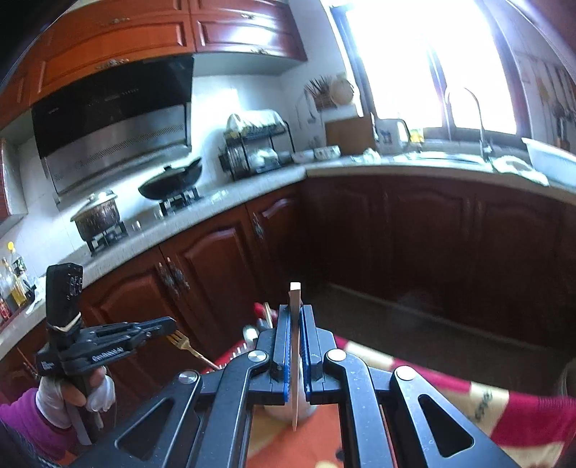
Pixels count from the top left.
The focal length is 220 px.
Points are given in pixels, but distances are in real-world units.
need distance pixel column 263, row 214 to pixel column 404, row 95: 47.3 inches
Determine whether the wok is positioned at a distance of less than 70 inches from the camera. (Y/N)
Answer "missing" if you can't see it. Y
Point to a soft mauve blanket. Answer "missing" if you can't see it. missing
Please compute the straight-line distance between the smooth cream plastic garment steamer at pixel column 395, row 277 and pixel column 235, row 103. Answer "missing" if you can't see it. missing
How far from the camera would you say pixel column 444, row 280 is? 32.1 inches
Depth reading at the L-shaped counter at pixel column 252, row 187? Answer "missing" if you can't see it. 35.0 inches
